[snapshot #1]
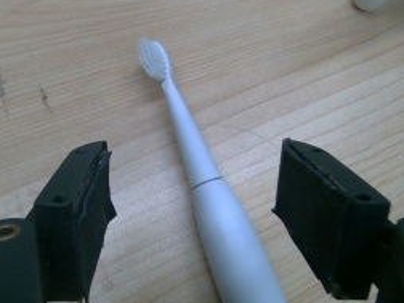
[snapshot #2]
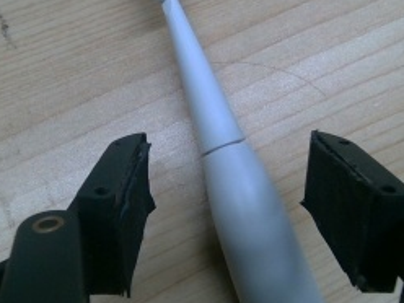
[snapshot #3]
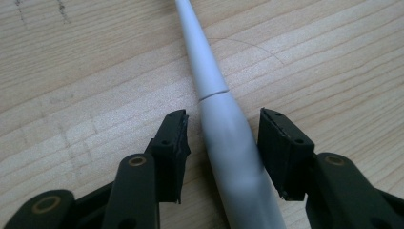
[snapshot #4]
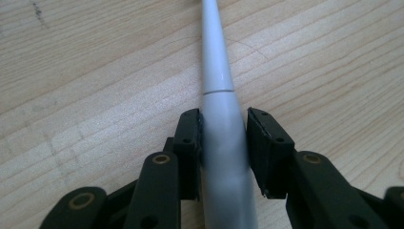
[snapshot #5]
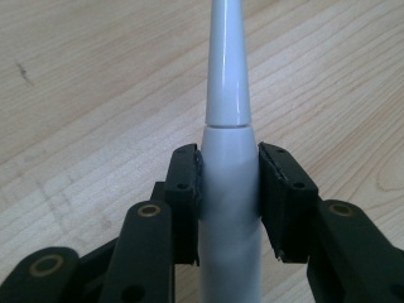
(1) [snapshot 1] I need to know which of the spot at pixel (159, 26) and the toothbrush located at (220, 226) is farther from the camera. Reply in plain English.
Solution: Of the spot at pixel (159, 26) and the toothbrush located at (220, 226), the one with the larger depth is the spot at pixel (159, 26).
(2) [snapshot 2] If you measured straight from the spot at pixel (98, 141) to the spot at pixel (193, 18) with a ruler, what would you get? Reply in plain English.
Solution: The distance of the spot at pixel (98, 141) from the spot at pixel (193, 18) is about 60 mm.
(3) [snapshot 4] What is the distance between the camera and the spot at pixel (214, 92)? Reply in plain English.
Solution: Relative to the camera, the spot at pixel (214, 92) sits at a depth of 89 mm.
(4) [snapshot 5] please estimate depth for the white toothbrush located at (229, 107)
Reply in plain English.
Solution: The photo places the white toothbrush located at (229, 107) at a depth of 90 mm.
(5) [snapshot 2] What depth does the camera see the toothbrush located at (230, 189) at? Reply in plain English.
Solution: Looking through the camera, the toothbrush located at (230, 189) is about 111 mm away.
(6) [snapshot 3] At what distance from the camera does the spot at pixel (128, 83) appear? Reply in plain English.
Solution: The camera depth at the spot at pixel (128, 83) is 112 mm.
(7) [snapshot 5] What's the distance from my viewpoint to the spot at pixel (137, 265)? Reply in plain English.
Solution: The photo places the spot at pixel (137, 265) at a depth of 54 mm.
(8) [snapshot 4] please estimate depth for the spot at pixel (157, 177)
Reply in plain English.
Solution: The photo places the spot at pixel (157, 177) at a depth of 62 mm.
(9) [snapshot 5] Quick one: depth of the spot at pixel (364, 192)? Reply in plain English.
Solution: The camera's distance to the spot at pixel (364, 192) comes out to 162 mm.
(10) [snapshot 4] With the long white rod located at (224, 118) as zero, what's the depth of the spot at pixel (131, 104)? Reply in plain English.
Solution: The depth of the spot at pixel (131, 104) exceeds that of the long white rod located at (224, 118) by 25 mm.
